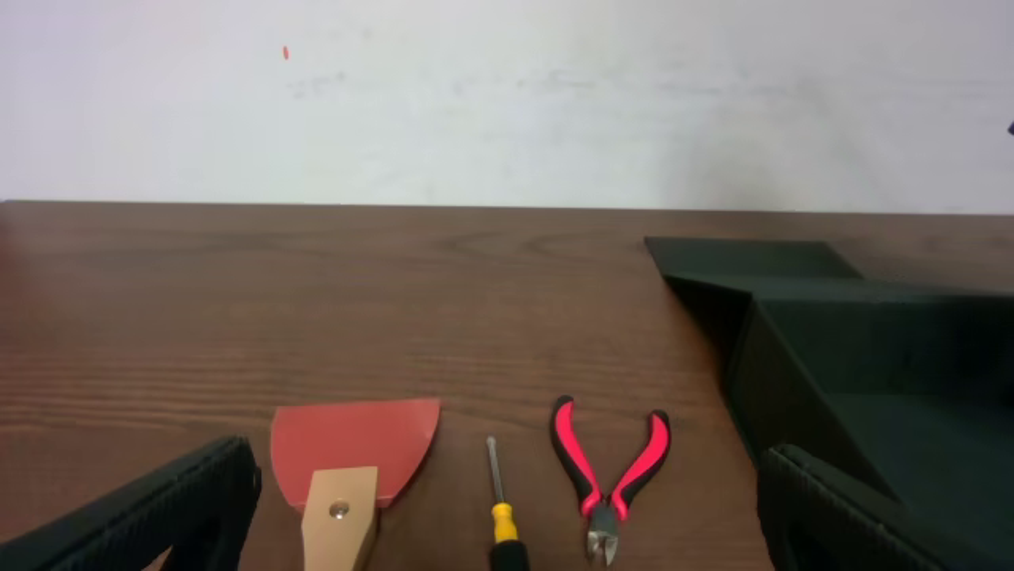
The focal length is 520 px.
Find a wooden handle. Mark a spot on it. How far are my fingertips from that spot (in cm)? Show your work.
Where the fingertips would meet: at (506, 468), depth: about 9.5 cm
Wooden handle: at (339, 513), depth: about 25.7 cm
Ahead = object depth - fingertip depth = 25.7 - 9.5 = 16.2 cm
Right of the fingertips: about -8.5 cm
Down from the fingertips: about 8.0 cm
Distance = sqrt(ahead^2 + right^2 + down^2) = sqrt(16.2^2 + (-8.5)^2 + 8.0^2) = 20.0 cm
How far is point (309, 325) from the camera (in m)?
0.41
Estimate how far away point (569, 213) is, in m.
0.62
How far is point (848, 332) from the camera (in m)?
0.33
